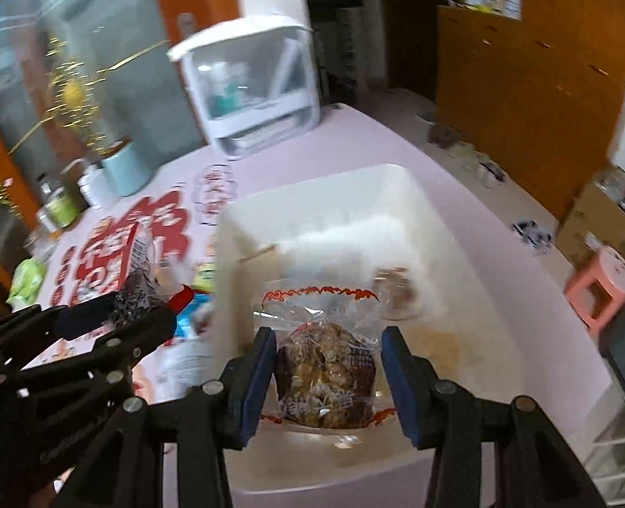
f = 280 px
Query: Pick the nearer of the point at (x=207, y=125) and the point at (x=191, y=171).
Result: The point at (x=207, y=125) is in front.
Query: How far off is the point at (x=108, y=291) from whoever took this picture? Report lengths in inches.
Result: The depth is 15.4 in.
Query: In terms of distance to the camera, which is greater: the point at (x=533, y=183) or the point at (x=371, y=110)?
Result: The point at (x=371, y=110).
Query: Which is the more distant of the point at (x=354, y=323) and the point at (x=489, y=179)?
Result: Looks like the point at (x=489, y=179).
